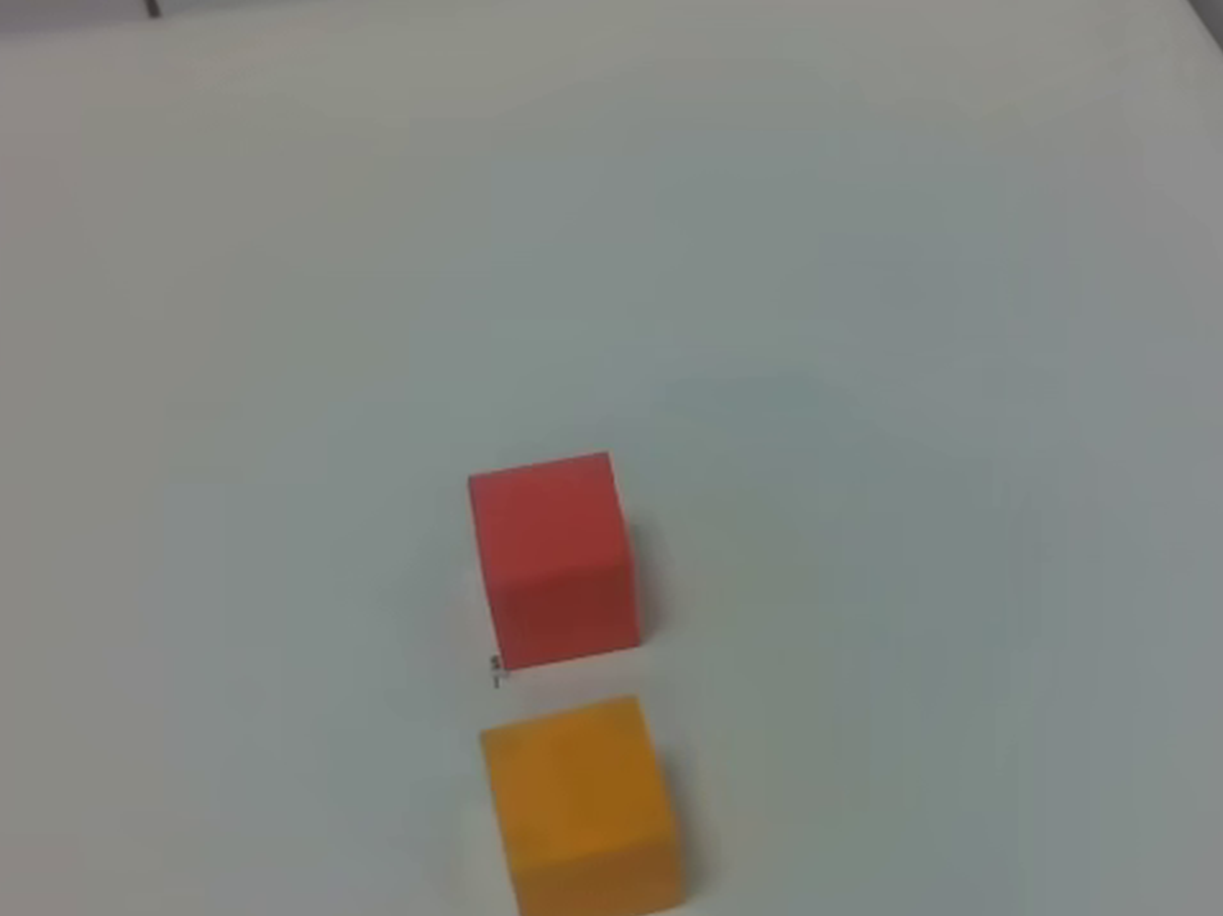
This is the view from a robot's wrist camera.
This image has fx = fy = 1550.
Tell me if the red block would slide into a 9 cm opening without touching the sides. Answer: Yes
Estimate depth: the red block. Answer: About 41.8 cm
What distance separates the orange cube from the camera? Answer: About 37.3 cm
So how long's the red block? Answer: About 5.7 cm
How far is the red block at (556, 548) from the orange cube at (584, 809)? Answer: About 7.9 cm
